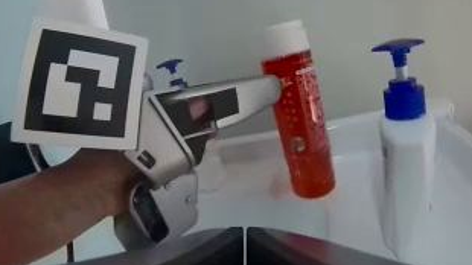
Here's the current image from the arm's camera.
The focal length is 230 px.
To grasp the bottle at <300, 116>, the gripper must open about 5 centimeters.
